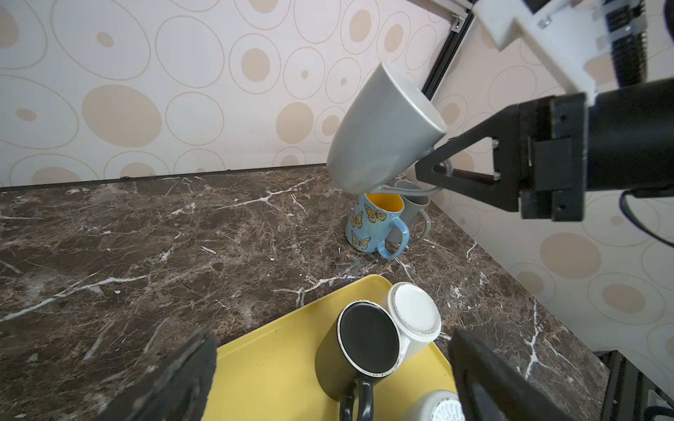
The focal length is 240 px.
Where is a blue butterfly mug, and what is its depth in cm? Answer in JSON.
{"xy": [375, 215], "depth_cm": 43.1}
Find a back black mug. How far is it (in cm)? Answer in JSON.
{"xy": [359, 354], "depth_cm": 25.2}
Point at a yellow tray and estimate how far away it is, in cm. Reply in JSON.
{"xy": [265, 383], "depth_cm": 28.8}
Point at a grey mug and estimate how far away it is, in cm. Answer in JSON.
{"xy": [422, 204], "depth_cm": 51.5}
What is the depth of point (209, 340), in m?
0.089
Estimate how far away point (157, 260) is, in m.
0.356
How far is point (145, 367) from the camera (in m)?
0.269
